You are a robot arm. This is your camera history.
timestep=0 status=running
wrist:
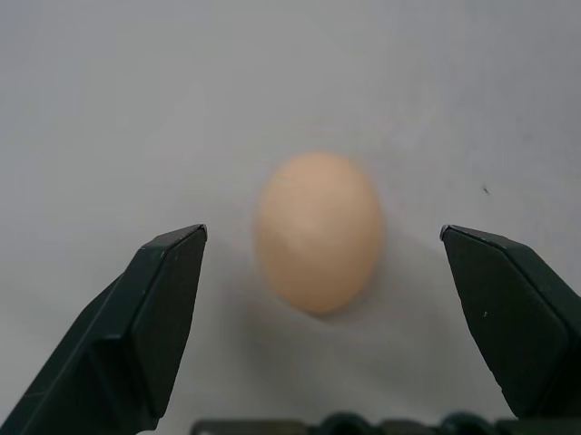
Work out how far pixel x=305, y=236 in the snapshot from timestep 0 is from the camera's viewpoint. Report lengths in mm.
110 millimeters

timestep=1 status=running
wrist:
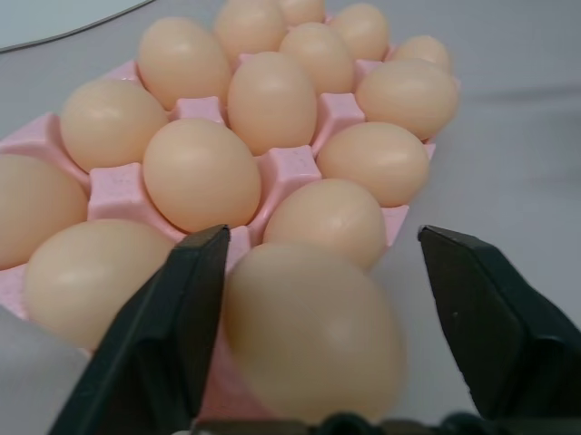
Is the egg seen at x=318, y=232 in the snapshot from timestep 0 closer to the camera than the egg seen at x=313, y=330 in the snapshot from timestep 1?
No

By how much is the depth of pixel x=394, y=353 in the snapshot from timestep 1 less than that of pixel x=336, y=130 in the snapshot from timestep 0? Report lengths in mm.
61 millimeters

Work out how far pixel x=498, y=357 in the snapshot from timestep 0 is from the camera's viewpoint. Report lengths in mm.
75 millimeters

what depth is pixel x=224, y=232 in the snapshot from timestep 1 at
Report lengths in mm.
105 millimeters

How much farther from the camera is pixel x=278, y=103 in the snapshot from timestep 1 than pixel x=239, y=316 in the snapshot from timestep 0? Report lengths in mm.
35 millimeters

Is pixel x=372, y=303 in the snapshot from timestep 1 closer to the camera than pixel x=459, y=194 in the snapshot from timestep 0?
Yes

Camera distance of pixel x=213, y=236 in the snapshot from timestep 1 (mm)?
95 millimeters

